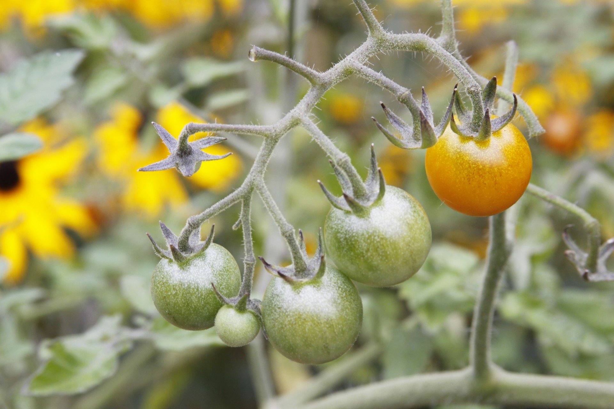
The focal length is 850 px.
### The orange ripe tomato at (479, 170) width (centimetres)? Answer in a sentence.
The estimated width of the orange ripe tomato at (479, 170) is 2.5 centimetres.

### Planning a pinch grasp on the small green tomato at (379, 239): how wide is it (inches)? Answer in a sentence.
The width of the small green tomato at (379, 239) is 1.0 inches.

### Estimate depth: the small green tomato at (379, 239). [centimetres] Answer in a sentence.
Looking through the camera, the small green tomato at (379, 239) is about 20.0 centimetres away.

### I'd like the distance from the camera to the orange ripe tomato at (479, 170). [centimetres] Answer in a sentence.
Relative to the camera, the orange ripe tomato at (479, 170) sits at a depth of 20.1 centimetres.

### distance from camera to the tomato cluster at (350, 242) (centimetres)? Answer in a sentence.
The estimated depth of the tomato cluster at (350, 242) from the camera is 20.2 centimetres.

